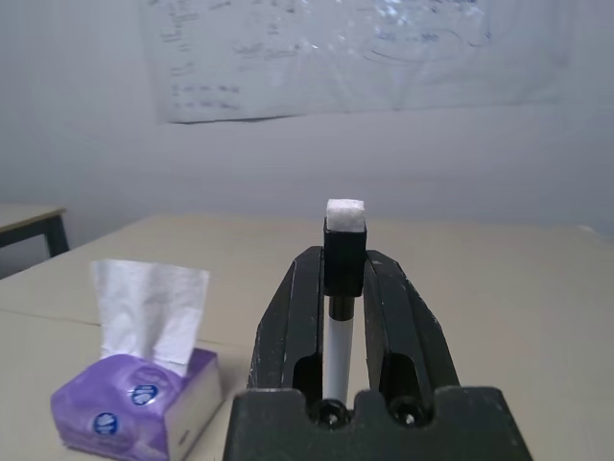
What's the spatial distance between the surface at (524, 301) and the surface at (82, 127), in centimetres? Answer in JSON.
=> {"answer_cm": 175}
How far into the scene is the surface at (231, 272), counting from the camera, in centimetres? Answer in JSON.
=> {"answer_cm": 74}
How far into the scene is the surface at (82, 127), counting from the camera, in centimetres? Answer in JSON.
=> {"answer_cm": 163}
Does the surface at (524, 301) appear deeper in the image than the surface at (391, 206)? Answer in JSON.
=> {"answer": false}
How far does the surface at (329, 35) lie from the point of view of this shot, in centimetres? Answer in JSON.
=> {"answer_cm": 125}
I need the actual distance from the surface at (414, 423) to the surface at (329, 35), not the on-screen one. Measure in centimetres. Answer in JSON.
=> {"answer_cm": 137}
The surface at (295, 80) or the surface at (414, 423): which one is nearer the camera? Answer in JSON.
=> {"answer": "surface at (414, 423)"}
